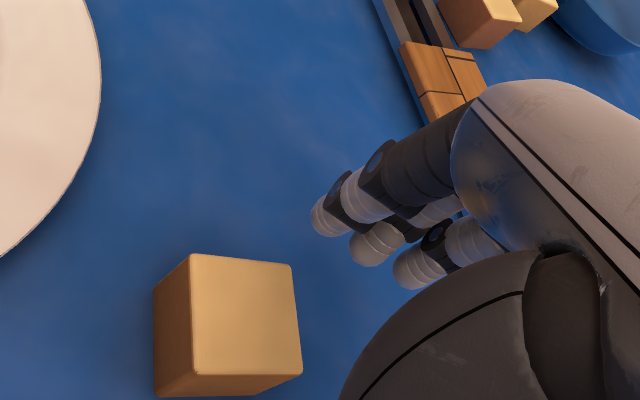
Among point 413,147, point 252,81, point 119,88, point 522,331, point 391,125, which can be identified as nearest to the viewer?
point 522,331

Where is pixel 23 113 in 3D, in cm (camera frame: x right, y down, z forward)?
(-13.3, -3.9, 27.5)

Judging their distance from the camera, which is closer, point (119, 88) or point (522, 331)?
point (522, 331)

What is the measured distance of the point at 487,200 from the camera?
0.462ft

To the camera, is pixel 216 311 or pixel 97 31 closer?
pixel 216 311

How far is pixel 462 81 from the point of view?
0.499m

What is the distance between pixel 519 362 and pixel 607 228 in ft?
0.084

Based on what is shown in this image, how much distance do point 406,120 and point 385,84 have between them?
1.30 inches

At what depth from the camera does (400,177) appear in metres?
0.209

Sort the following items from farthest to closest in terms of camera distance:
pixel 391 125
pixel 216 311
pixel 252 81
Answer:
1. pixel 391 125
2. pixel 252 81
3. pixel 216 311

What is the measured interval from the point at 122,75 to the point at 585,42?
1.836 feet

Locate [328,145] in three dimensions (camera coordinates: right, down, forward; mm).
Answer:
(6, -36, 409)

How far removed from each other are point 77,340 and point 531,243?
21.0cm

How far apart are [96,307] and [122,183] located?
0.066 m

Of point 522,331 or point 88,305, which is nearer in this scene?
point 522,331

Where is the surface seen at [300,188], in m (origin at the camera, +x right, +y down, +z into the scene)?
(-0.012, -0.007, 0.377)

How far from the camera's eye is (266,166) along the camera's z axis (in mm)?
369

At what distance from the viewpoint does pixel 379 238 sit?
0.919 ft

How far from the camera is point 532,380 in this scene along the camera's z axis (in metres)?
0.095

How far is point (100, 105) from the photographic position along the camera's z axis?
0.321 metres

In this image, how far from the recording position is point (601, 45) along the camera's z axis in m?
0.696

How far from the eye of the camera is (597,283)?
0.097 metres

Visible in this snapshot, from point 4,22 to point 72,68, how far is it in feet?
0.119
